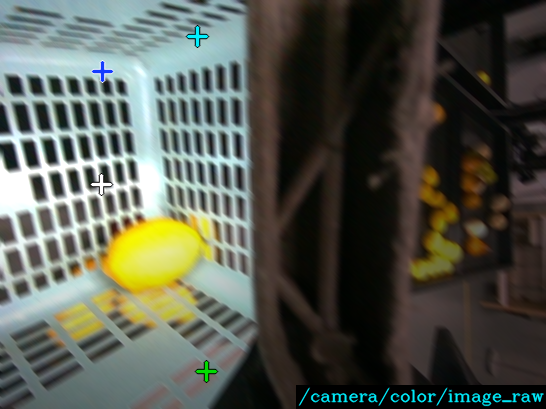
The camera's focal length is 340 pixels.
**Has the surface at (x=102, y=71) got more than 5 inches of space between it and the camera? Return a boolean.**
True

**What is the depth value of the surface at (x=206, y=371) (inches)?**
It's 9.2 inches away.

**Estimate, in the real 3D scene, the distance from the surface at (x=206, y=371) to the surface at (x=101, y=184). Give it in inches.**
Just about 7.2 inches.

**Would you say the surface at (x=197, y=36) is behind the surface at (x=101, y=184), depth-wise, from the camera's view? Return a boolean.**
False

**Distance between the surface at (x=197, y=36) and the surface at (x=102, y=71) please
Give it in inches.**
Roughly 3.7 inches.

